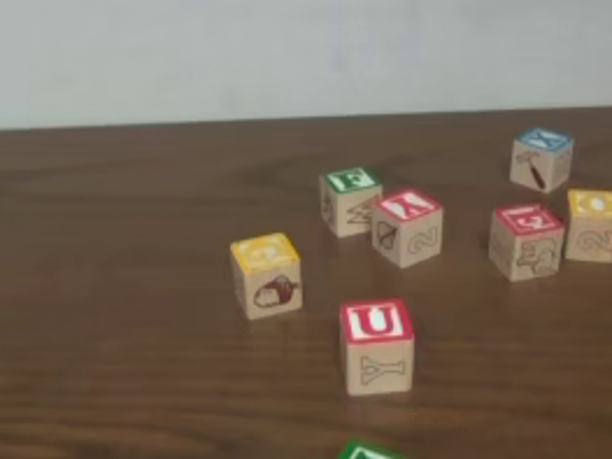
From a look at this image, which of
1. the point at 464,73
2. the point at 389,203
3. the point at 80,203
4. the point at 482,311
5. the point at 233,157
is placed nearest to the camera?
the point at 482,311

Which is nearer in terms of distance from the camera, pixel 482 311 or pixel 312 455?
pixel 312 455

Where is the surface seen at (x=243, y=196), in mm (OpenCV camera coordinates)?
(-41, -22, 510)

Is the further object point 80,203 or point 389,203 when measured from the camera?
point 80,203

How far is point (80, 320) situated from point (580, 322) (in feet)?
0.849

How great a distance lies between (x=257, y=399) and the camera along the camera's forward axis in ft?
1.131

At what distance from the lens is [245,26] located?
580mm

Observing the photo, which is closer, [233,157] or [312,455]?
[312,455]

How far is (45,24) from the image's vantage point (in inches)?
22.69

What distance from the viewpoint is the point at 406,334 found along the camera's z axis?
0.331 m

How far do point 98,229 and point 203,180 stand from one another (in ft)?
0.279

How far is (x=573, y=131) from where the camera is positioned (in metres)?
0.575

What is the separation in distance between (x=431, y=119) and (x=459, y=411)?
0.321m

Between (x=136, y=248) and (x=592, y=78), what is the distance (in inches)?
15.31

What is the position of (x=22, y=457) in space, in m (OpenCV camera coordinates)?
(-0.119, 0.096, 0.322)

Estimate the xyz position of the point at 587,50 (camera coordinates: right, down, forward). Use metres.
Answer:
(0.225, -0.143, 0.594)

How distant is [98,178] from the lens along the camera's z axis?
1.770ft

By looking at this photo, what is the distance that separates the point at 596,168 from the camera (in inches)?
20.49

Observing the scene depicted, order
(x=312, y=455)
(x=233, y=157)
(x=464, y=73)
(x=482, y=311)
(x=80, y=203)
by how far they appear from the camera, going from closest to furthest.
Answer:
(x=312, y=455) → (x=482, y=311) → (x=80, y=203) → (x=233, y=157) → (x=464, y=73)

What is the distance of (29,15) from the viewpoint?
22.56 inches

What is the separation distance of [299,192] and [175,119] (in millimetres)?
162

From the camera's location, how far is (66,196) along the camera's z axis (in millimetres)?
521

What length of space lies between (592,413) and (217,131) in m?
0.374
